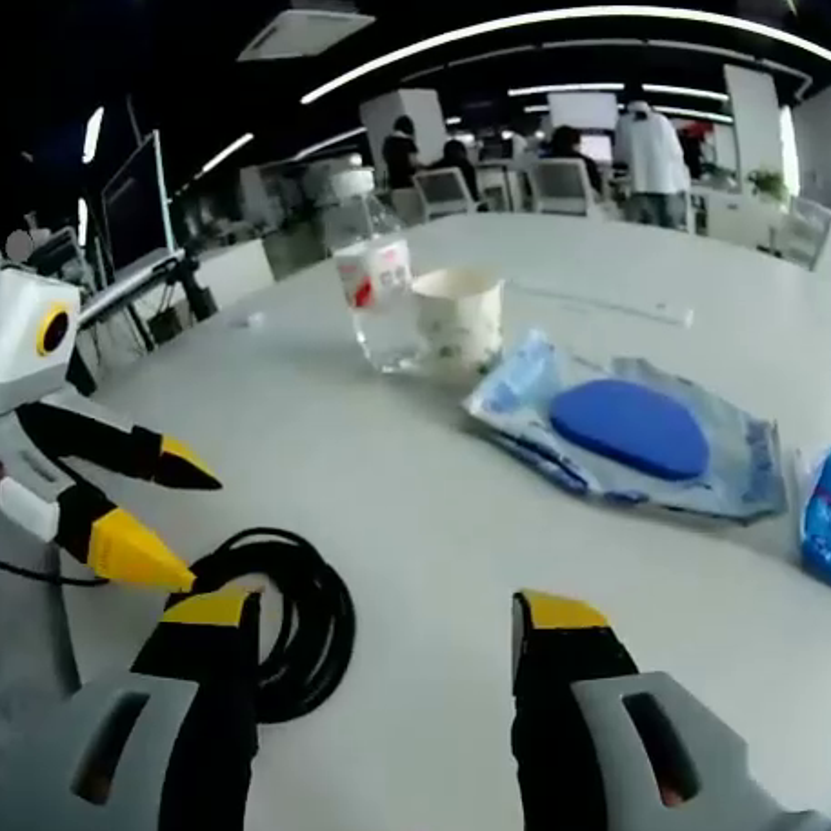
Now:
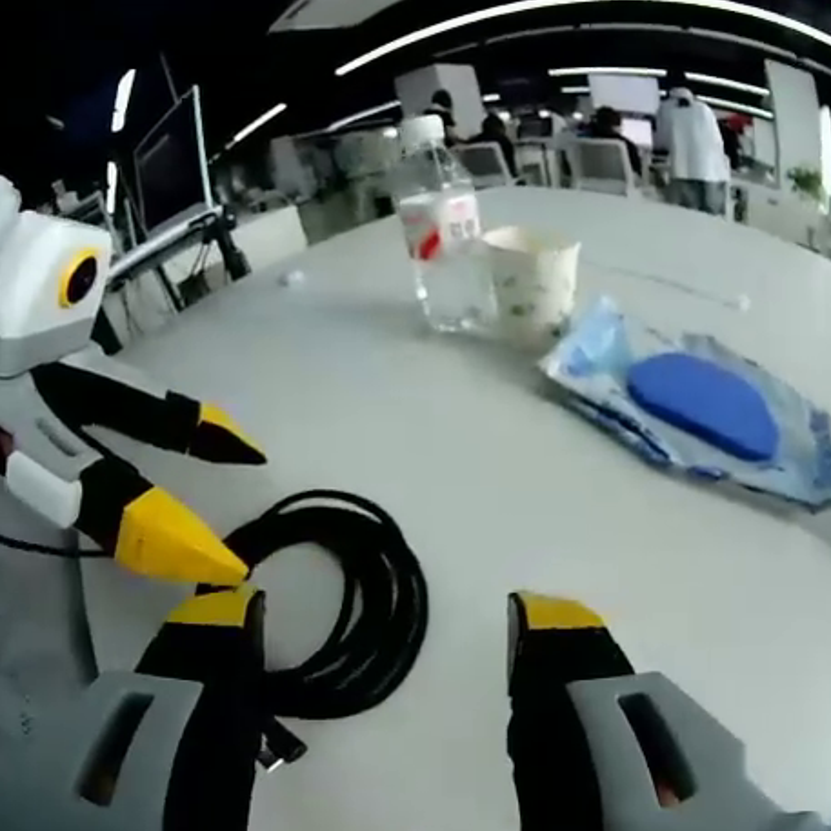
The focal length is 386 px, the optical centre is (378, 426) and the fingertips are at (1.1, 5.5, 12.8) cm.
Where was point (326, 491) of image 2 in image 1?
[267, 529]
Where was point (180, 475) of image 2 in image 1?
[145, 500]
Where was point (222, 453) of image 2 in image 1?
[182, 480]
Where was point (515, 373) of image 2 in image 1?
[443, 410]
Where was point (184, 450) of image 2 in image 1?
[149, 477]
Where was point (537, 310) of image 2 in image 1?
[463, 350]
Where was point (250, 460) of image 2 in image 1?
[206, 486]
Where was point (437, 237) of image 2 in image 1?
[369, 286]
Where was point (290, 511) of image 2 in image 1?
[239, 546]
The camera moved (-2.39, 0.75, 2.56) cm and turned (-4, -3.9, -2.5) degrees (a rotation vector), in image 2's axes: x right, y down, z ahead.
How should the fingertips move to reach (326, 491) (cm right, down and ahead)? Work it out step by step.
In image 1: (267, 529)
Lens distortion: too large to triangulate
Depth ≈ 18.2 cm
Right of the camera = (x − centre x) × depth / focal length = (326 − 378) × 18.2 / 386 = -2.5 cm
Down from the camera = (y − centre y) × depth / focal length = (491 − 426) × 18.2 / 386 = 3.1 cm
From the fingertips = (right, down, depth) − fingertips = (-2.5, 3.1, 18.2) − (1.1, 5.5, 12.8) = (-3.6, -2.4, 5.4) cm
Between the fingers? no
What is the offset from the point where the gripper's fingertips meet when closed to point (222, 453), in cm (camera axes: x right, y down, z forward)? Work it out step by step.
In image 1: (182, 480)
Lens distortion: too large to triangulate
Depth ≈ 20.4 cm
Right of the camera ≈ -8.7 cm
Down from the camera ≈ 1.5 cm
From the fingertips = (right, down, depth) − fingertips = (-8.7, 1.5, 20.4) − (1.1, 5.5, 12.8) = (-9.8, -4.0, 7.6) cm
Between the fingers? no
